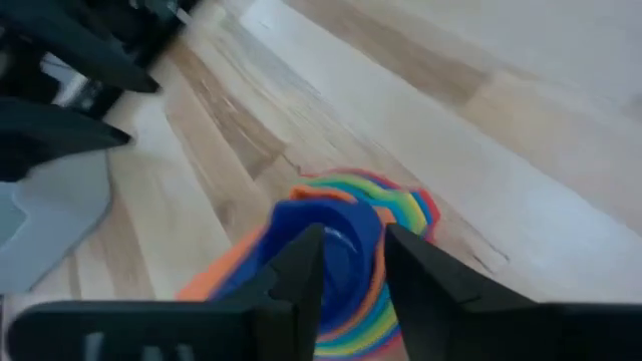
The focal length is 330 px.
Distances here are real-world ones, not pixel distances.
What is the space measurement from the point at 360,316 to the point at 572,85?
0.17 metres

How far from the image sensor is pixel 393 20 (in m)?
0.25

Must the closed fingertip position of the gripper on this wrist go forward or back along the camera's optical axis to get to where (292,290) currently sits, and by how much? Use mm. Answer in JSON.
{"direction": "back", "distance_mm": 47}

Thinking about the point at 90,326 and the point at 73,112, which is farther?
the point at 73,112

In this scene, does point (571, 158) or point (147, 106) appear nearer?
point (571, 158)

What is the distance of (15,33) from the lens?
14.6 cm

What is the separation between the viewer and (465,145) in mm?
189

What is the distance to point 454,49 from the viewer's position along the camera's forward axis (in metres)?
0.21

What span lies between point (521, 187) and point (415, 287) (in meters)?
0.12

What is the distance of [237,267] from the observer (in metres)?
0.15

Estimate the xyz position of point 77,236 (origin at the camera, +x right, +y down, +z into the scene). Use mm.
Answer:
(-272, 58, 351)

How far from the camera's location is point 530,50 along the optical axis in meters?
0.19

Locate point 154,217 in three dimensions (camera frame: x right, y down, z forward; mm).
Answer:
(-164, 32, 310)

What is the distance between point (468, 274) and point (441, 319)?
12 millimetres

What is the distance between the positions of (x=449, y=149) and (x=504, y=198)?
4.1 centimetres

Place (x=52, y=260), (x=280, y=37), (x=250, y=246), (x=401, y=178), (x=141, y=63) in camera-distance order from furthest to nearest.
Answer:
(x=141, y=63)
(x=52, y=260)
(x=280, y=37)
(x=401, y=178)
(x=250, y=246)

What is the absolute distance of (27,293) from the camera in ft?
1.24

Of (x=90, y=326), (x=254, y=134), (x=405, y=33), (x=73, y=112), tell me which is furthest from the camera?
(x=254, y=134)

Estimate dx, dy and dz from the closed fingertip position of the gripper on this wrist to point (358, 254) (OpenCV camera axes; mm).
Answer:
(2, 8, 12)

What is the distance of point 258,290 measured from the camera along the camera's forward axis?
2.46 inches

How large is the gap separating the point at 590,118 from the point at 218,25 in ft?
1.20

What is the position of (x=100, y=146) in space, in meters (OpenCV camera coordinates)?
(-0.090, -0.015, 0.128)

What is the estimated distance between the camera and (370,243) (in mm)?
120

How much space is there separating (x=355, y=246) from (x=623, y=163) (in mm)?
135

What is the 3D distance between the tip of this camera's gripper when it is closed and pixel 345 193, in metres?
0.03

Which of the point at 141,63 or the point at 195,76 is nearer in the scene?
the point at 195,76

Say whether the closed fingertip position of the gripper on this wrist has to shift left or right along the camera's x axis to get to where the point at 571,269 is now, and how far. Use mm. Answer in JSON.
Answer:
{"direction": "right", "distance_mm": 102}
